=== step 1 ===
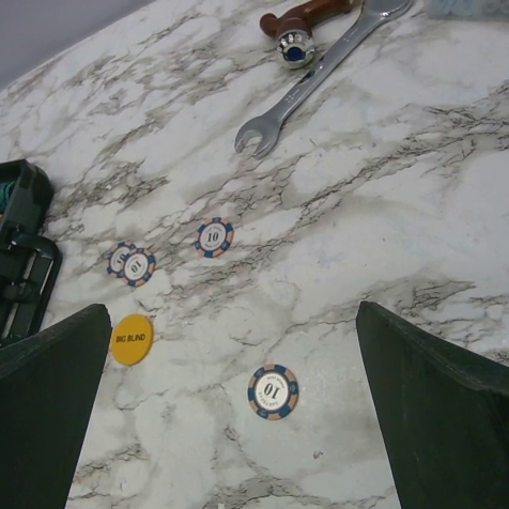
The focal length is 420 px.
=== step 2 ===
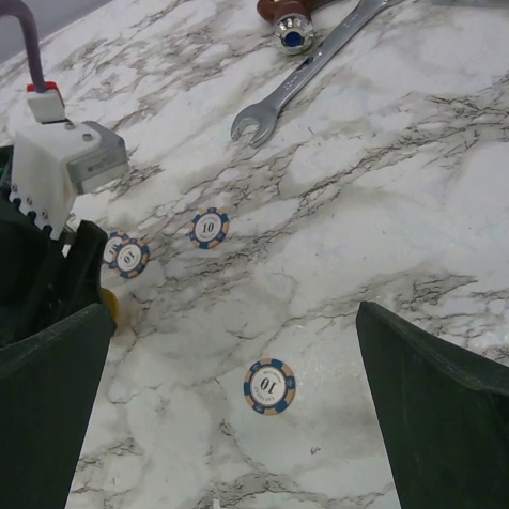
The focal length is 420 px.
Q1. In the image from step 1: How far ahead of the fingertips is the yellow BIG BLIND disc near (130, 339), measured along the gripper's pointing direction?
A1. About 0.115 m.

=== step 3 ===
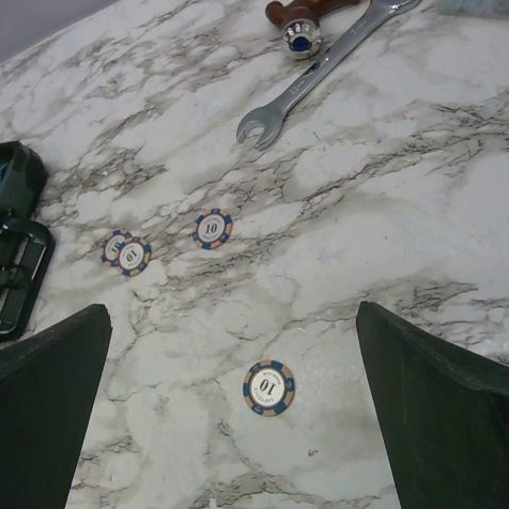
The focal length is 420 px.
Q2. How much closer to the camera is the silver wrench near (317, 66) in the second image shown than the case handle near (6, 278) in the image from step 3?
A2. 0.064 m.

